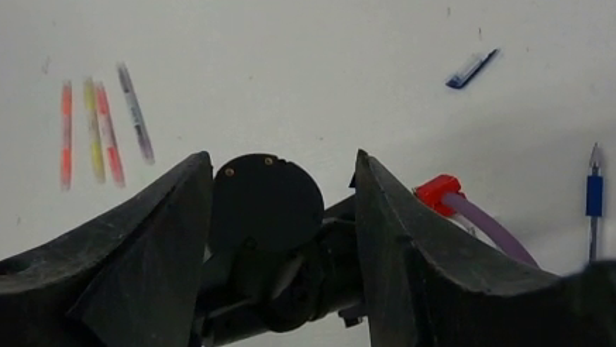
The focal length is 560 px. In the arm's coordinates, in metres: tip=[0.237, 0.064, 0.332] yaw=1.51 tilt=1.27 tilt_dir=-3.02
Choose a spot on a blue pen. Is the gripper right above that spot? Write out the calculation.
Blue pen: at (594, 181)
Going straight down, the gripper lands at: (516, 252)
Offset right in the picture ≈ 0.060 m
Offset up in the picture ≈ 0.047 m
Picture right, in the arm's axes = (cos(yaw), sin(yaw)) = (cos(1.51), sin(1.51)) = (0.061, 0.998)
Picture up, in the arm's axes = (-sin(yaw), cos(yaw)) = (-0.998, 0.061)
Move = offset right × picture right + offset up × picture up = 0.060 × (0.061, 0.998) + 0.047 × (-0.998, 0.061) = (-0.043, 0.063) m
Target = tip + move = (0.237, 0.064) + (-0.043, 0.063) = (0.194, 0.127) m
Length of the move = √((-0.043)² + 0.063²) = 0.076 m
Lined up (within 0.02 m)? 0.076 ≥ 0.02, so no
